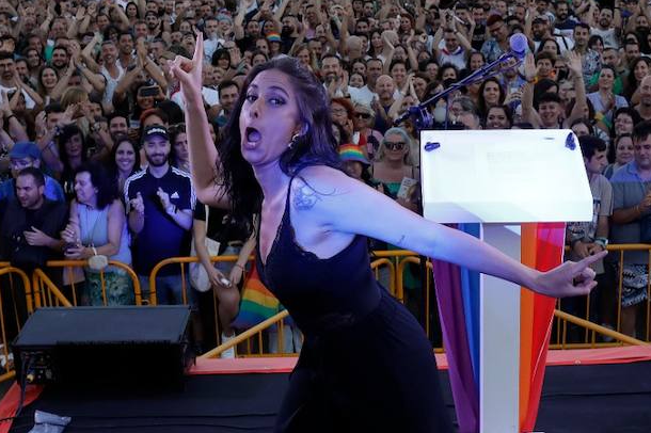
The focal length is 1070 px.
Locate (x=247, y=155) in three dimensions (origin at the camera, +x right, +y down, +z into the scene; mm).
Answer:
(-225, -177, 3117)

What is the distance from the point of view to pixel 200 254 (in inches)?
258

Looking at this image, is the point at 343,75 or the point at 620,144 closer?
the point at 620,144

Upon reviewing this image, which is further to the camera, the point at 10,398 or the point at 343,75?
the point at 343,75

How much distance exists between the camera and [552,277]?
2768 mm

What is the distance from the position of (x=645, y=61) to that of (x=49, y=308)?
637 cm

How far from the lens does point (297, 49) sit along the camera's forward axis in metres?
11.4

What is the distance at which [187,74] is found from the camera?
11.2ft

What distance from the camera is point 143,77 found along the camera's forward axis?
1048cm

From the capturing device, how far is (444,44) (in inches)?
469

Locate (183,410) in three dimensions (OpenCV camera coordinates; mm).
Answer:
(-680, 930, 5158)

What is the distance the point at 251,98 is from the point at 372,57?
7.68m

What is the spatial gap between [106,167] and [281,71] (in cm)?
403

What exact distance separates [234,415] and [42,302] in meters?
2.05

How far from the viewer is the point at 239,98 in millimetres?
3234

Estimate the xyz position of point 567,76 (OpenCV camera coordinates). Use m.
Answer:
(2.47, -1.43, 10.85)

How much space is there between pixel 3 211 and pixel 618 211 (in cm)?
380

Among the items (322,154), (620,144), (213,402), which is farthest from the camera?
(620,144)

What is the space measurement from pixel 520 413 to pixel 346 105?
4.11 meters

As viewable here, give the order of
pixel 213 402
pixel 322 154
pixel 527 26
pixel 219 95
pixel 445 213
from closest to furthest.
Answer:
pixel 322 154, pixel 445 213, pixel 213 402, pixel 219 95, pixel 527 26

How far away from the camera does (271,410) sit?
5.13 m

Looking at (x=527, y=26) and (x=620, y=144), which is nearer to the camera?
(x=620, y=144)

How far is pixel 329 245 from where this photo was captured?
299 cm
